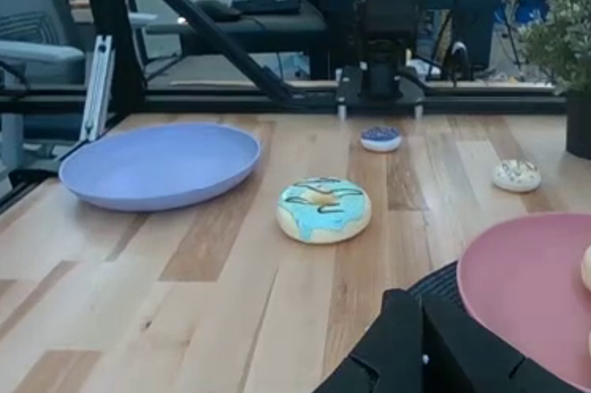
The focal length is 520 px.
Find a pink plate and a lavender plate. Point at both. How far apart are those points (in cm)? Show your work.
Pink plate: pixel (528, 298), depth ~ 34.6 cm
Lavender plate: pixel (162, 167), depth ~ 55.1 cm
Gap in the image plane ~ 34.8 cm
Depth gap = 55.1 - 34.6 = 20.5 cm
Distance = sqrt(gap in the image plane**2 + depth gap**2) = sqrt(34.8**2 + 20.5**2) = 40.4 cm
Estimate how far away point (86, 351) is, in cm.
31.6
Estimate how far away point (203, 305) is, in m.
0.354
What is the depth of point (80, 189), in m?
0.477
